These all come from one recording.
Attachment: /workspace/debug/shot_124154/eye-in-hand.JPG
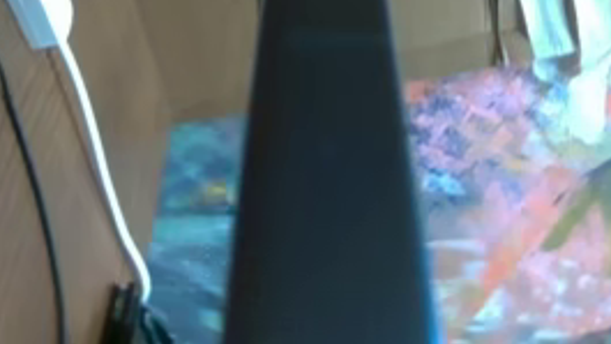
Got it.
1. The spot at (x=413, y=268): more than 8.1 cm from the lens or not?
no
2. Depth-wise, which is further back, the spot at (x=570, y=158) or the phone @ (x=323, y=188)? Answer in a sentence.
Between the spot at (x=570, y=158) and the phone @ (x=323, y=188), the one lying at greater depth is the spot at (x=570, y=158).
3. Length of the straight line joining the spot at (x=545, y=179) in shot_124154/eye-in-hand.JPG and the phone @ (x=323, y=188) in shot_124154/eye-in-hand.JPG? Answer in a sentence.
The segment joining the spot at (x=545, y=179) in shot_124154/eye-in-hand.JPG and the phone @ (x=323, y=188) in shot_124154/eye-in-hand.JPG has a length of 111 cm.
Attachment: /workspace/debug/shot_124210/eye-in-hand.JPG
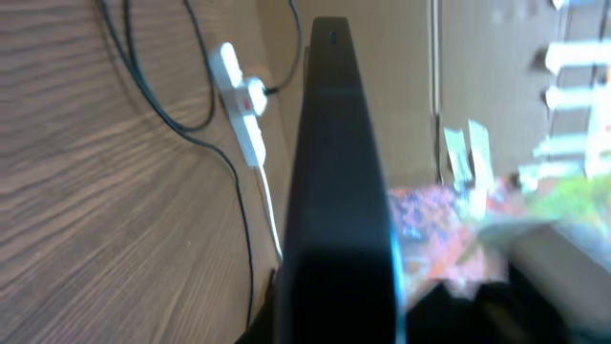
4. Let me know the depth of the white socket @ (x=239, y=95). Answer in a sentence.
The white socket @ (x=239, y=95) has a depth from the camera of 46 cm.
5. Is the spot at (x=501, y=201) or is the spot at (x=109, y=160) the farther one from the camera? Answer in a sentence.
Of the spot at (x=501, y=201) and the spot at (x=109, y=160), the more remote from the camera is the spot at (x=501, y=201).
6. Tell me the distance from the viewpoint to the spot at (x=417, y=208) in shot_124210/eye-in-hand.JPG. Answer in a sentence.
The spot at (x=417, y=208) in shot_124210/eye-in-hand.JPG sits 101 cm from the camera.
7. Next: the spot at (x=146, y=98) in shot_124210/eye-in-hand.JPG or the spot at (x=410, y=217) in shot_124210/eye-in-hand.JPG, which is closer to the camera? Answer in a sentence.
Checking the spot at (x=146, y=98) in shot_124210/eye-in-hand.JPG against the spot at (x=410, y=217) in shot_124210/eye-in-hand.JPG, the one with less depth is the spot at (x=146, y=98) in shot_124210/eye-in-hand.JPG.
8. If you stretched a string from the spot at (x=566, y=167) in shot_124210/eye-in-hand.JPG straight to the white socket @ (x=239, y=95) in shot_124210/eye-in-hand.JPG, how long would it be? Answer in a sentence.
Between the spot at (x=566, y=167) in shot_124210/eye-in-hand.JPG and the white socket @ (x=239, y=95) in shot_124210/eye-in-hand.JPG, the distance is 99 cm.
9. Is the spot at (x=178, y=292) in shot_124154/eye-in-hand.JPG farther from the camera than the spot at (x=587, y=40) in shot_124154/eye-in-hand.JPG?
yes
